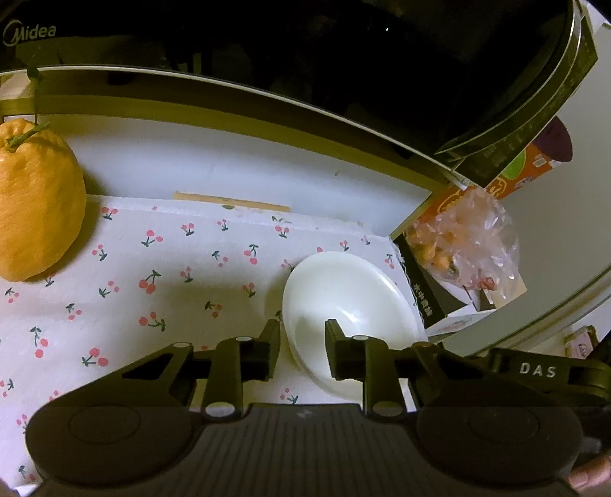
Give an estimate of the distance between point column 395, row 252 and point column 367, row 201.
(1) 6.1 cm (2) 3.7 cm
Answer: 1
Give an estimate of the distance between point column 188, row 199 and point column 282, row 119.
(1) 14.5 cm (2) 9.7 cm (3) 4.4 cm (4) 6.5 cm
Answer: 2
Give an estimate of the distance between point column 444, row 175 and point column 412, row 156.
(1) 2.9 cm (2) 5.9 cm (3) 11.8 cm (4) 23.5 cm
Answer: 2
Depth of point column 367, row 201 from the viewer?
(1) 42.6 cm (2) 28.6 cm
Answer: 2
